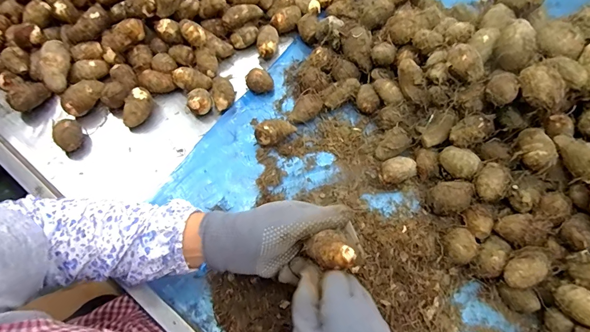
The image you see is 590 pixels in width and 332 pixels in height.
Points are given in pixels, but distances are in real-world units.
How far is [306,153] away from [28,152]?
398 mm

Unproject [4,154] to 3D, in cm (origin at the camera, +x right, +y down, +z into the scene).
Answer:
(-40.7, -1.6, 48.0)

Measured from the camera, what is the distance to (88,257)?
329 millimetres

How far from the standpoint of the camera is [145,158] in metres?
0.496

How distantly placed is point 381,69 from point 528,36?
18.2cm

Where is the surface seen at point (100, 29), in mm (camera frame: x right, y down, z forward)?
(-305, -214, 539)

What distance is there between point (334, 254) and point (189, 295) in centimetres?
21.1

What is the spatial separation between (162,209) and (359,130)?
0.304m

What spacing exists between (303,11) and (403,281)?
46.4 cm

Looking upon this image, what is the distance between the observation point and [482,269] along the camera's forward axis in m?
0.407

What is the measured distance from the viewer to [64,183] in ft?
1.565

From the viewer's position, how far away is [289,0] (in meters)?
0.599

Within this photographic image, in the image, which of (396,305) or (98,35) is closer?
(396,305)

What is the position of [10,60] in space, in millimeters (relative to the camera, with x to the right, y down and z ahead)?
(-415, -154, 502)

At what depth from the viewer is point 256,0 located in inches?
22.52

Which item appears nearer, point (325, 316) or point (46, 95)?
point (325, 316)

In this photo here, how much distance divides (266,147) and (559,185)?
1.201ft

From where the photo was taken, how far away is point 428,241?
1.419 feet

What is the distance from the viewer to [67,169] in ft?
1.597

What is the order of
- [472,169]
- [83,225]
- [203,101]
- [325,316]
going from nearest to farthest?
1. [325,316]
2. [83,225]
3. [472,169]
4. [203,101]

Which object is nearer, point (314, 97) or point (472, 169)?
point (472, 169)

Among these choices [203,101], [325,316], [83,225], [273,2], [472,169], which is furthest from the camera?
[273,2]

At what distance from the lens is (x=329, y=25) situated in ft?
1.717
